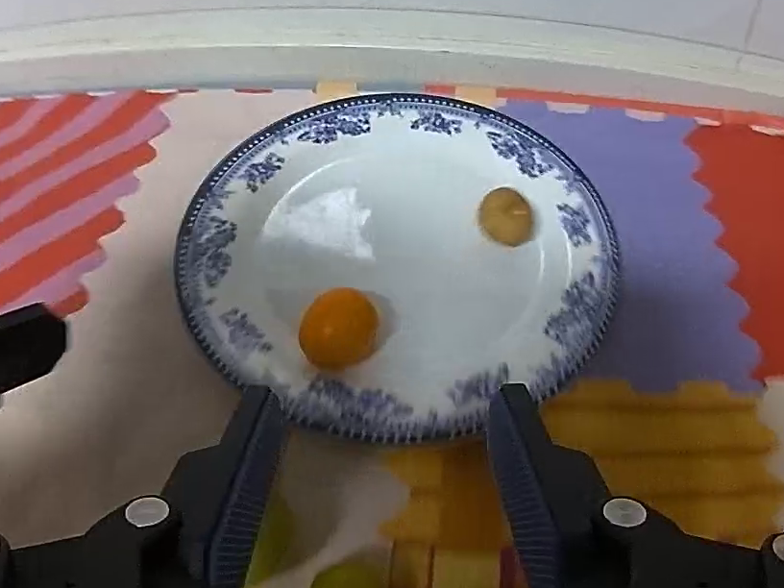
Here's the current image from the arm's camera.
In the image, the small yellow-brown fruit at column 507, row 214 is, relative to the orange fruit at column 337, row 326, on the right.
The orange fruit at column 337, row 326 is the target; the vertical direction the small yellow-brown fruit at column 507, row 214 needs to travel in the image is down.
